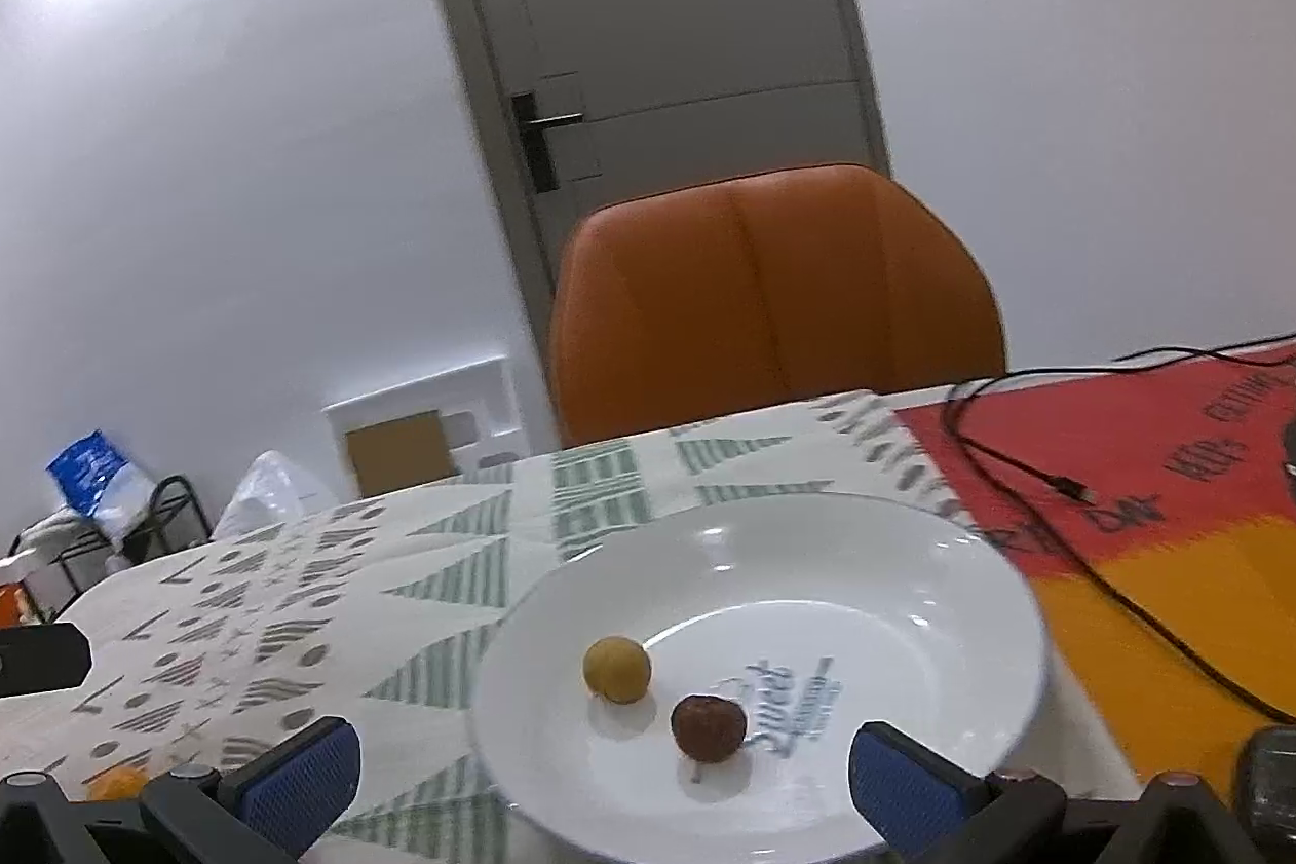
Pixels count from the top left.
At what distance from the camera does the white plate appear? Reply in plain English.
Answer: Approximately 31 cm.
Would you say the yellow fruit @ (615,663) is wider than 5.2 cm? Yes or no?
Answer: No
